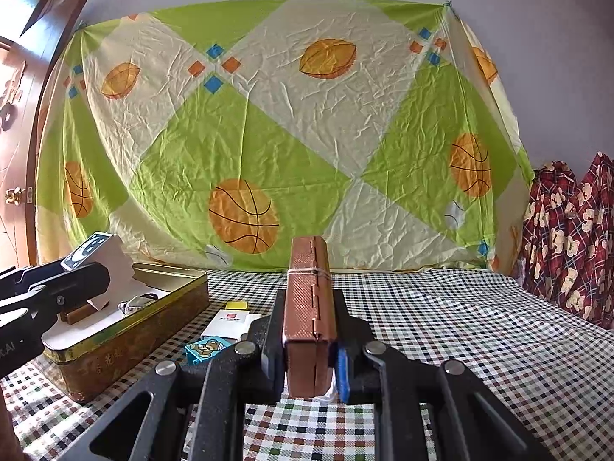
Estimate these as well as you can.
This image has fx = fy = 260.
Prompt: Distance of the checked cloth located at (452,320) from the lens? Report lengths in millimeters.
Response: It's roughly 313 mm from the lens.

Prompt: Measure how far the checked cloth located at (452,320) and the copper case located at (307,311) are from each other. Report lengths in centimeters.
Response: Just about 32.0 cm.

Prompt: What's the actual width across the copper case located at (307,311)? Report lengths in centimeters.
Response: Around 1.8 cm, I'd say.

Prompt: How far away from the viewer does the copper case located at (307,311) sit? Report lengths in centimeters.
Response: Maybe 9.0 cm.

